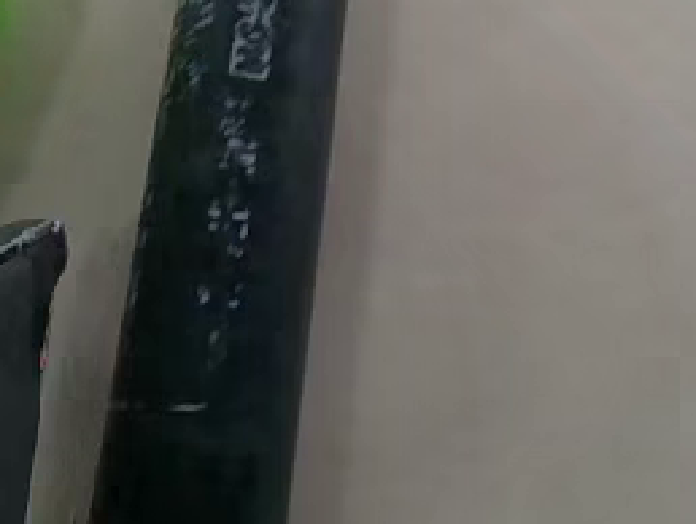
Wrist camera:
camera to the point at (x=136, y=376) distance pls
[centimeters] 10.5 centimeters
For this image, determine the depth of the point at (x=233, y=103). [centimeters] 10.9 centimeters
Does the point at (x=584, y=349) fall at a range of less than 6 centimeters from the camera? No
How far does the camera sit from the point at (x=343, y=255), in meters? 0.115 meters
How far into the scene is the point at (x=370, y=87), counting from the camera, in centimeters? 11.9 centimeters
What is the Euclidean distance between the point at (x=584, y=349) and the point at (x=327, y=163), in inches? 1.3 inches
